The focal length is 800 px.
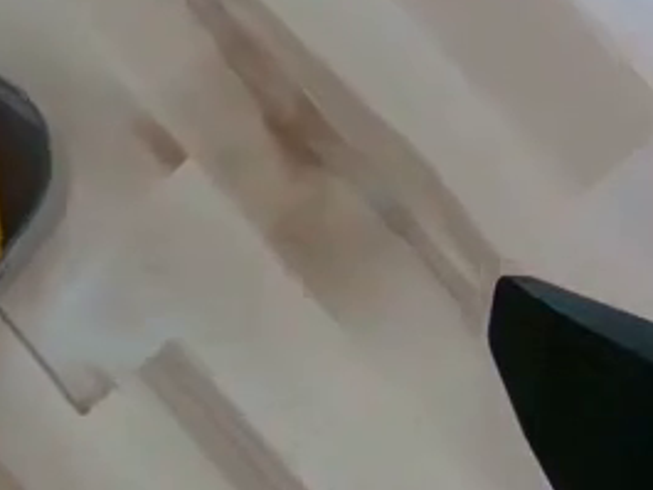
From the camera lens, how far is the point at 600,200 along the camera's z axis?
0.296 metres

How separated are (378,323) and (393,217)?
3.7 centimetres

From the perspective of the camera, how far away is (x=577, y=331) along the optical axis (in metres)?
0.098

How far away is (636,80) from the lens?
0.970ft

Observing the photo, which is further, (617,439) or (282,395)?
(282,395)

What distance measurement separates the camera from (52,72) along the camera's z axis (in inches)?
10.60

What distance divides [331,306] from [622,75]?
125mm

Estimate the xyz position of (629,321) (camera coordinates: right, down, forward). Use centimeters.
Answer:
(3.3, 0.8, 10.1)

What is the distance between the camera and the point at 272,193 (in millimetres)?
281

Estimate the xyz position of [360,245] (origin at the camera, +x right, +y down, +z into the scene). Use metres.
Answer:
(0.010, 0.000, 0.286)

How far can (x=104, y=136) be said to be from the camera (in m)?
0.273

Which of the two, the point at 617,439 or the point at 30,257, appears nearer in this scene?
the point at 617,439

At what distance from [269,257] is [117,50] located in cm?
9.0

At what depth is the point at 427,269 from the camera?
28.9cm

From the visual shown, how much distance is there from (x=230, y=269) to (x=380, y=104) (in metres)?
0.077

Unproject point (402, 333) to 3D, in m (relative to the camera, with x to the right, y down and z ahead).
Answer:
(0.024, 0.030, 0.289)

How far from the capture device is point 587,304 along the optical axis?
4.15 inches

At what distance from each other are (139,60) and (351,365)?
129 millimetres

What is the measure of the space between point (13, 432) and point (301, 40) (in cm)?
17.1

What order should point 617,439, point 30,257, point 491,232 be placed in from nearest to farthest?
point 617,439, point 30,257, point 491,232

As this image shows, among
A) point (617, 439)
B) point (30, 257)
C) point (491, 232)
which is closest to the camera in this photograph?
point (617, 439)

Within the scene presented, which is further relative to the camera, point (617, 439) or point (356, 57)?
point (356, 57)

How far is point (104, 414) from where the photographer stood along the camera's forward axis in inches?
10.86
